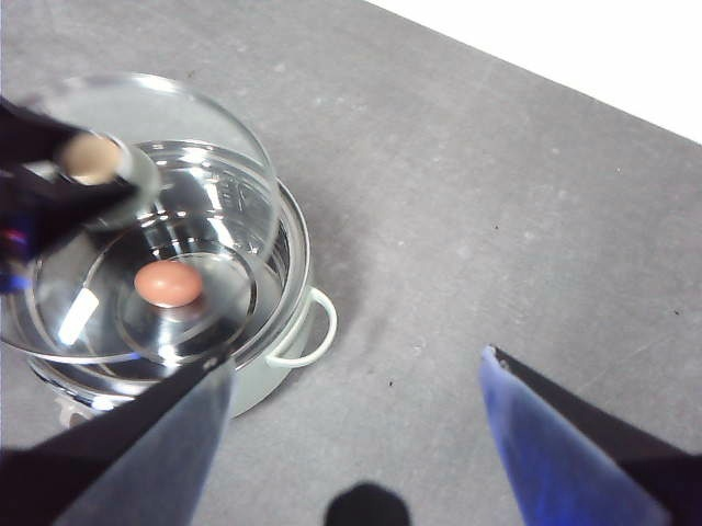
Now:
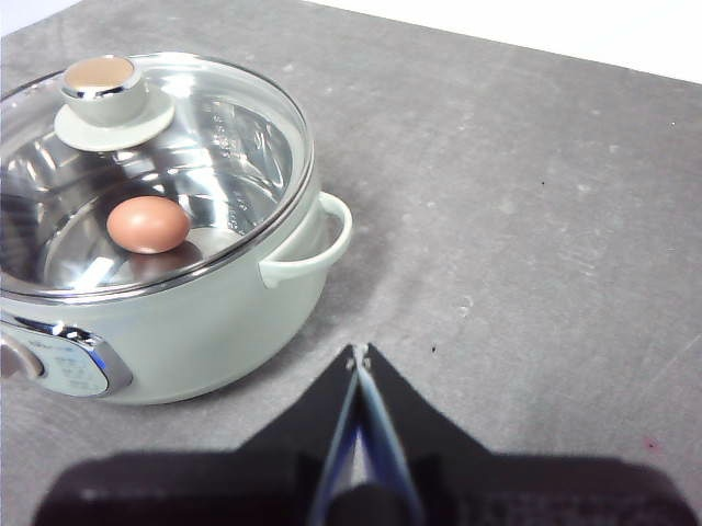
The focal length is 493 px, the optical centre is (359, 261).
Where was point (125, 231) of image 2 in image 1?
[150, 291]
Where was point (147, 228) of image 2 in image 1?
[168, 291]
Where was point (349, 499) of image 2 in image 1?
on the gripper
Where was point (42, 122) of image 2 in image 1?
hidden
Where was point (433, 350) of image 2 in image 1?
[390, 384]
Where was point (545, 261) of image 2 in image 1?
[486, 307]
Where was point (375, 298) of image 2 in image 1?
[349, 335]
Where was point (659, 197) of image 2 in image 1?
[588, 250]
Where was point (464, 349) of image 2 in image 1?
[414, 384]
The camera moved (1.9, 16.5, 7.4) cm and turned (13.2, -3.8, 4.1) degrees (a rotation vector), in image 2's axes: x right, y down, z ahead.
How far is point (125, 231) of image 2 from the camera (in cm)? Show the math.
In image 1: (150, 291)
Lens distortion: small
With the camera's turn undone = (150, 291) rotated by (-13.2, 3.8, -4.1) degrees = (186, 421)
Shift in y = 421 − 231 = 190 px
Pixels from centre = 421 − 261 = 160 px
Depth = (focal length × move down − pixels from centre × move ahead) ÷ shift = (493 × 16.5 − 160 × 7.4) ÷ 190 = (8134.5 − 1184) ÷ 190 = 6950.5 ÷ 190 = 36.6 cm
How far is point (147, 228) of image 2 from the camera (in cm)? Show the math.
In image 1: (168, 291)
Lens distortion: small
With the camera's turn undone = (168, 291) rotated by (-13.2, 3.8, -4.1) degrees = (204, 420)
Shift in y = 420 − 228 = 192 px
Pixels from centre = 420 − 261 = 159 px
Depth = (focal length × move down − pixels from centre × move ahead) ÷ shift = (493 × 16.5 − 159 × 7.4) ÷ 192 = (8134.5 − 1176.6) ÷ 192 = 6957.9 ÷ 192 = 36.2 cm
